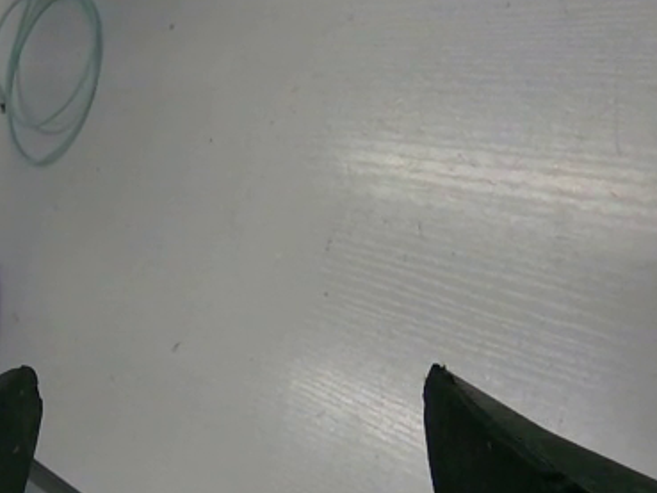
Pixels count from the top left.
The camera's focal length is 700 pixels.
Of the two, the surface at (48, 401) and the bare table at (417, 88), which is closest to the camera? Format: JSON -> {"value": "bare table at (417, 88)"}
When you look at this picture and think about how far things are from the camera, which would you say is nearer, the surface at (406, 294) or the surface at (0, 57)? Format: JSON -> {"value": "surface at (406, 294)"}
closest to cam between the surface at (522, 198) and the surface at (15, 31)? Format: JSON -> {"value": "surface at (522, 198)"}
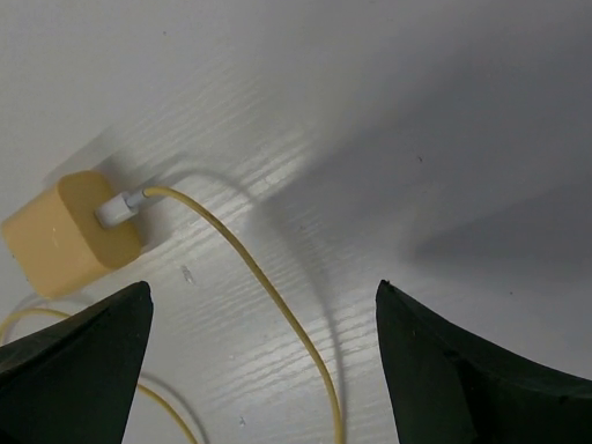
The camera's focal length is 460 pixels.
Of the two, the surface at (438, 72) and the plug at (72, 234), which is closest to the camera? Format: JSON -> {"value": "surface at (438, 72)"}
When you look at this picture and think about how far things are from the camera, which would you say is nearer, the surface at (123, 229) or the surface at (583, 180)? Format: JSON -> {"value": "surface at (583, 180)"}
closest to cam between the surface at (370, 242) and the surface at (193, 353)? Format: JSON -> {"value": "surface at (370, 242)"}
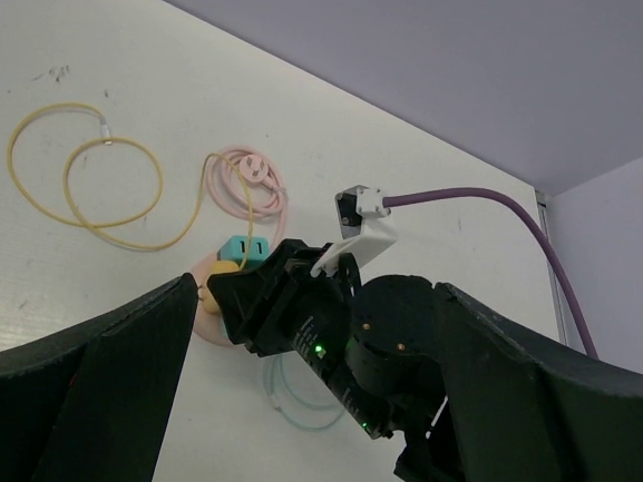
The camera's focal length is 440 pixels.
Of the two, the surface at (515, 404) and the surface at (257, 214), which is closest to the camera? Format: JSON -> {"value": "surface at (515, 404)"}
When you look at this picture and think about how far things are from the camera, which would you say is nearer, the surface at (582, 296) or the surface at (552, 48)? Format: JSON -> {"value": "surface at (552, 48)"}
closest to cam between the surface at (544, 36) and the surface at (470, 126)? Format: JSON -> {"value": "surface at (544, 36)"}
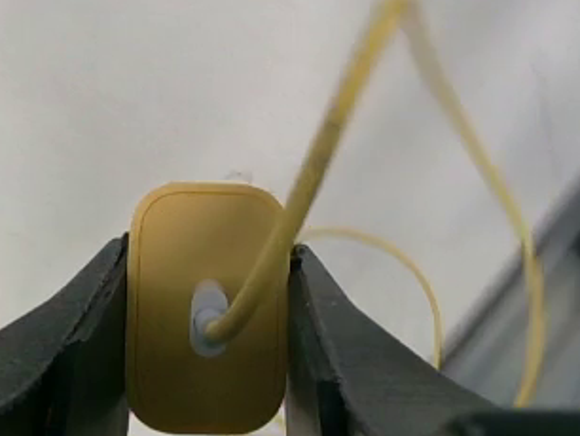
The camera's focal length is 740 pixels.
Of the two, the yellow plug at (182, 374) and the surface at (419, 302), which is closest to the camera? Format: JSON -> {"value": "yellow plug at (182, 374)"}
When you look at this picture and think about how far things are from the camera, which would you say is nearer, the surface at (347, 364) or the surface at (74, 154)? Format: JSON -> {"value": "surface at (347, 364)"}
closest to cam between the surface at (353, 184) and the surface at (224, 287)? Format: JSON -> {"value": "surface at (224, 287)"}
